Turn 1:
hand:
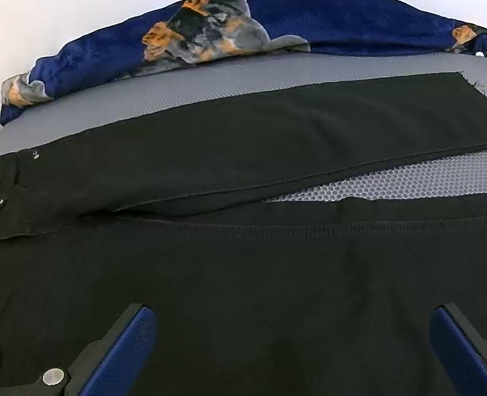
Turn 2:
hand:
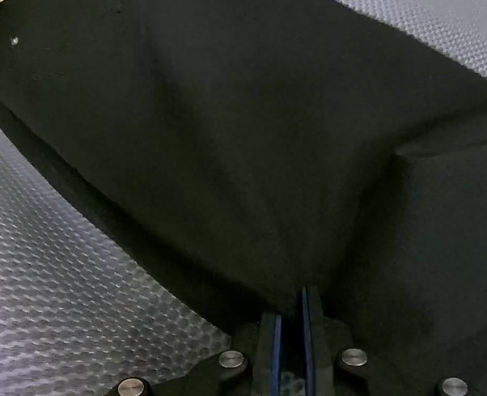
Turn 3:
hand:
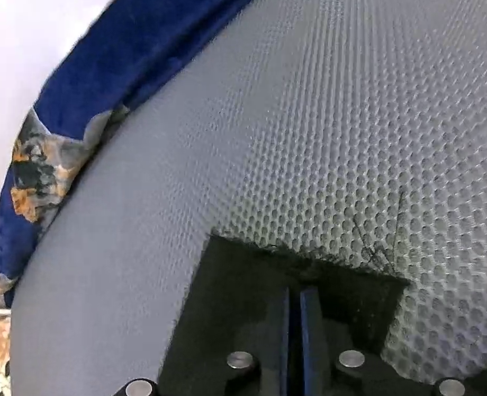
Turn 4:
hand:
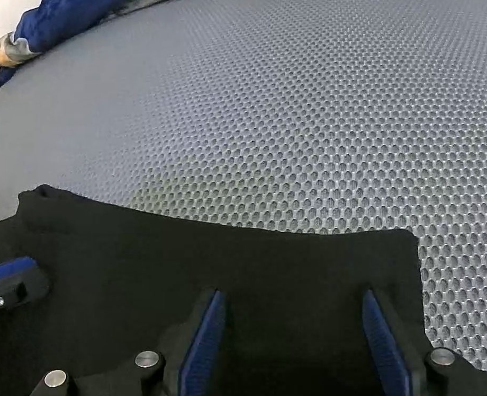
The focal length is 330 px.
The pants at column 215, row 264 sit 15.3 centimeters from the camera.
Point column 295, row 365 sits 11.7 centimeters from the camera.
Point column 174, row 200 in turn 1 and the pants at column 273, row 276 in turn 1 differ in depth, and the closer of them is the pants at column 273, row 276 in turn 1.
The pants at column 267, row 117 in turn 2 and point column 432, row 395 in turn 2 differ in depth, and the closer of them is point column 432, row 395 in turn 2.
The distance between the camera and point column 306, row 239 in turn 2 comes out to 12.9 centimeters.
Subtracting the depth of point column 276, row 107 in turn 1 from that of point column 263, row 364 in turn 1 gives -21.1 centimeters.
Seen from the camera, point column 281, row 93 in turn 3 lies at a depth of 20.1 centimeters.
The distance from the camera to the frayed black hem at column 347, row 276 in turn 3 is 12.5 centimeters.
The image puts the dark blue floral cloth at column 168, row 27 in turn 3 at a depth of 30.3 centimeters.
